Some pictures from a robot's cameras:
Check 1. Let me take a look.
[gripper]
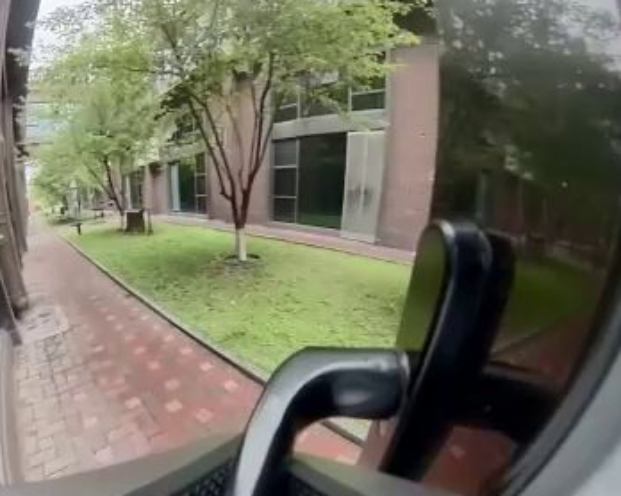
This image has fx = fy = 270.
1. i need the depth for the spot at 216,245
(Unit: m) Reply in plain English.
Around 5.08 m.
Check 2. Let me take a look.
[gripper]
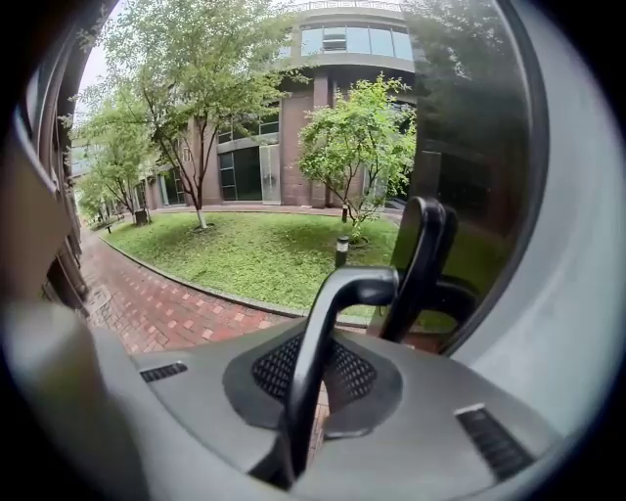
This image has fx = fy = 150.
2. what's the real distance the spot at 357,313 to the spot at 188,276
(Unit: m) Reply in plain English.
About 2.31 m apart.
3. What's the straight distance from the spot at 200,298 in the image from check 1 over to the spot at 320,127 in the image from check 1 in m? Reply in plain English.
5.49 m or so.
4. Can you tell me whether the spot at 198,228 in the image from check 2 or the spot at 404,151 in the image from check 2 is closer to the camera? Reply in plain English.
The spot at 404,151 in the image from check 2 is the nearer one.
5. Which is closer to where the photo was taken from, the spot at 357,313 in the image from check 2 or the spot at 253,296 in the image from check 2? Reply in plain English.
The spot at 357,313 in the image from check 2 sits closer.
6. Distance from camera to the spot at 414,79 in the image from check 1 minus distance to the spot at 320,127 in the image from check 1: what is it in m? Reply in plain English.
-1.40 m.
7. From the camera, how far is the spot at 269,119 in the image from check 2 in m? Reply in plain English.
The camera is 4.61 m from the spot at 269,119 in the image from check 2.
